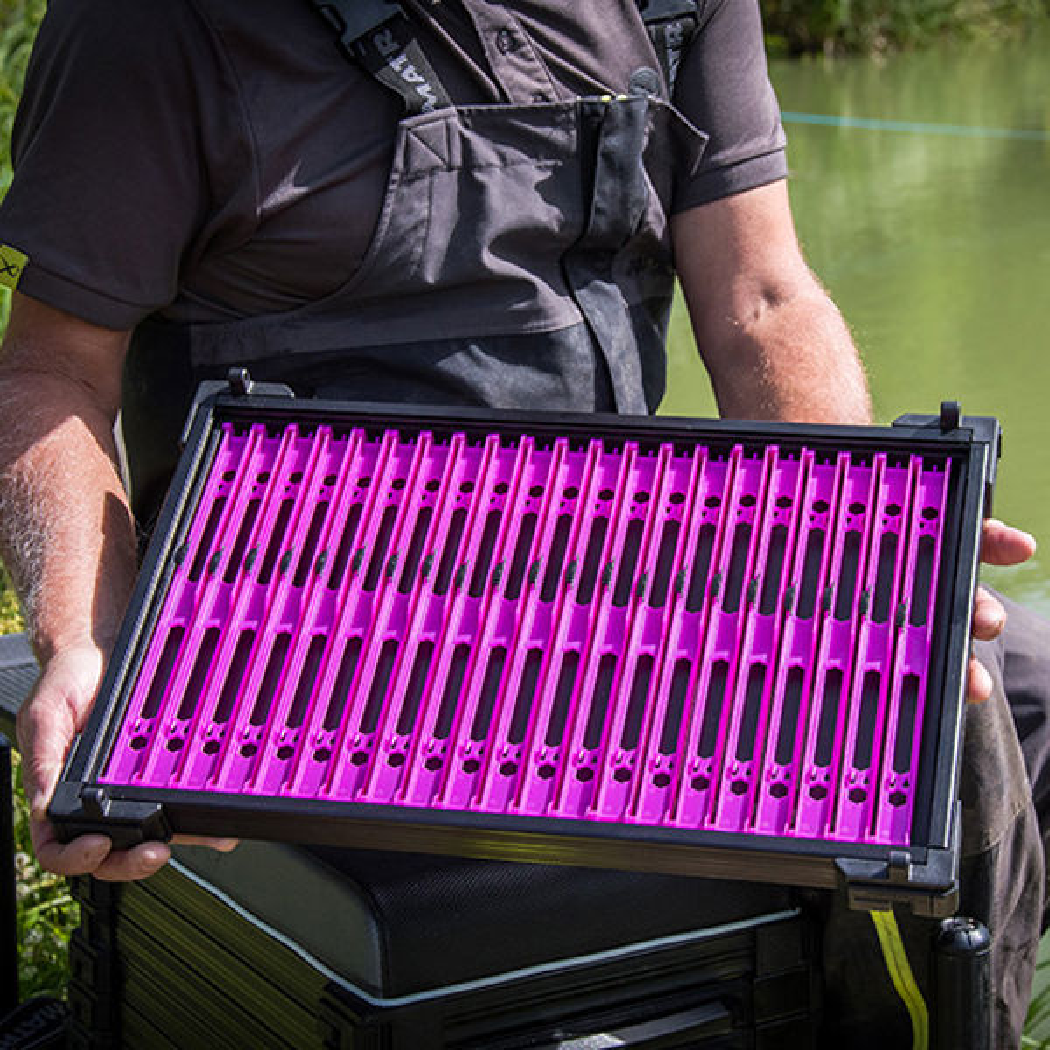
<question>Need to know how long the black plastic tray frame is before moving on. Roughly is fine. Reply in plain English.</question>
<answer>The longest measurement of the black plastic tray frame is around 0.4 m.</answer>
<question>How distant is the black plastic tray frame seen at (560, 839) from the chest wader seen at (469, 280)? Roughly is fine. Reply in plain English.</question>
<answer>The distance separating the chest wader seen at (469, 280) and the black plastic tray frame seen at (560, 839) is roughly 0.6 m.</answer>
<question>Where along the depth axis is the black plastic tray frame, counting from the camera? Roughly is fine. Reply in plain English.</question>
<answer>Along the camera's viewing axis, the black plastic tray frame is 1.4 m out.</answer>
